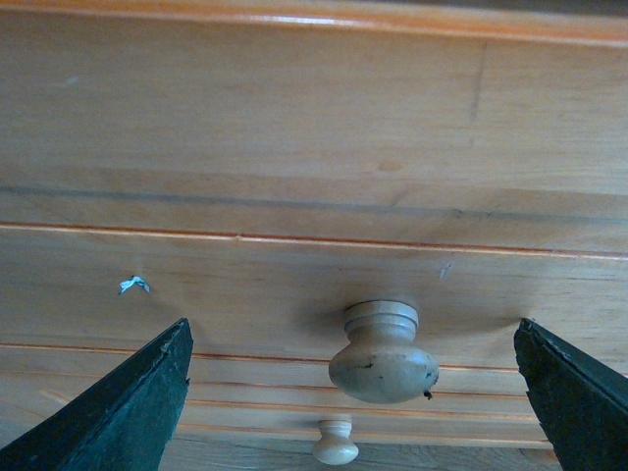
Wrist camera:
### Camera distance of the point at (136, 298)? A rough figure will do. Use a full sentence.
The z-distance from the camera to the point at (136, 298) is 96 millimetres.

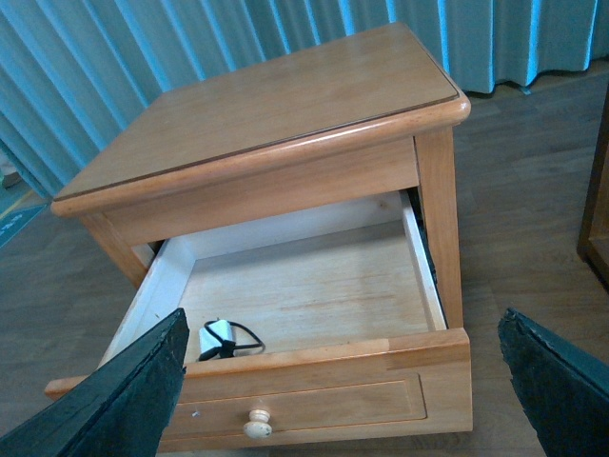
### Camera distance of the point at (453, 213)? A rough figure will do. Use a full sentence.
The z-distance from the camera to the point at (453, 213) is 432 millimetres.

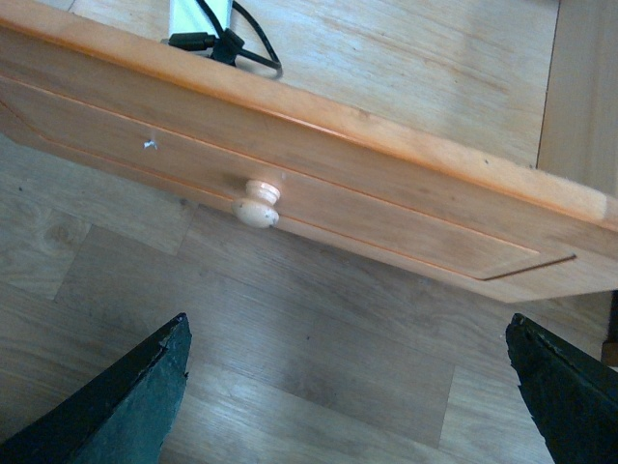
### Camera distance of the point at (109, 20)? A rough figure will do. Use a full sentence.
The z-distance from the camera to the point at (109, 20) is 249 millimetres.

